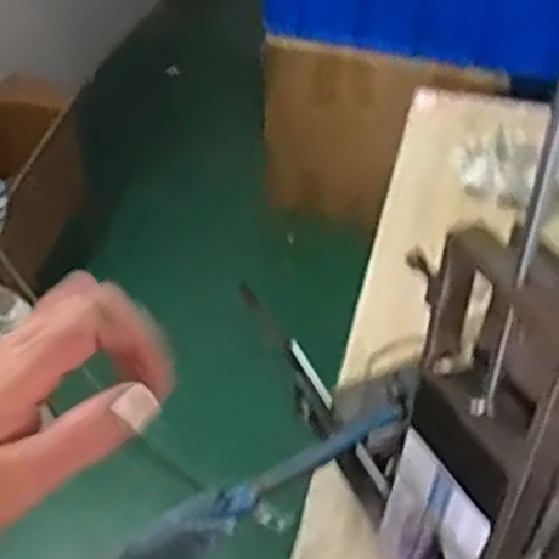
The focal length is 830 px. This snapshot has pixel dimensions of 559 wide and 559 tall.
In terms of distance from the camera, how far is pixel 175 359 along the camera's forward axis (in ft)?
5.602

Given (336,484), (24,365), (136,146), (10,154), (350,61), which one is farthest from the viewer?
(136,146)

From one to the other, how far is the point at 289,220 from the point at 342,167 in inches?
5.89

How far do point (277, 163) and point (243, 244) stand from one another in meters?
0.181

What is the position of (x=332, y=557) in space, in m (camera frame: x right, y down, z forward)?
(0.031, 0.163, 0.502)

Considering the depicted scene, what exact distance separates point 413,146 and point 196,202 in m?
1.573

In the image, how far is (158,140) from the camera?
2.211 m

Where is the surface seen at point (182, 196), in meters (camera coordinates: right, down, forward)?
(-0.273, -0.235, 2.333)

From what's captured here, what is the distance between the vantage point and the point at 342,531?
51.3cm

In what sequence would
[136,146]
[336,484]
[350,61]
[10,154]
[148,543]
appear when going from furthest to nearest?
[136,146]
[10,154]
[350,61]
[336,484]
[148,543]

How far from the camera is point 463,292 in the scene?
0.330 metres

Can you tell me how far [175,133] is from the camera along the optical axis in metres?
2.231

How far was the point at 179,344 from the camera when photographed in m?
1.693

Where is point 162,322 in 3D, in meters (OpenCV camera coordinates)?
(-0.242, 0.089, 1.714)

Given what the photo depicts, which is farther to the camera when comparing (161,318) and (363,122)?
(161,318)

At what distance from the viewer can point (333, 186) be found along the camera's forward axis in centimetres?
158.3

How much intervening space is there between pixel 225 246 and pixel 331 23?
0.469 m

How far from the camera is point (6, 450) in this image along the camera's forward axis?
1.016 feet

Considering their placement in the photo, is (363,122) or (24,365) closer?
(24,365)

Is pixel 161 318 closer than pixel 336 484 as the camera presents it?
No

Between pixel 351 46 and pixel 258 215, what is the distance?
370mm

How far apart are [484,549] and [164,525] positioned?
0.157 meters

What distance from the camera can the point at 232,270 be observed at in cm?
165.4
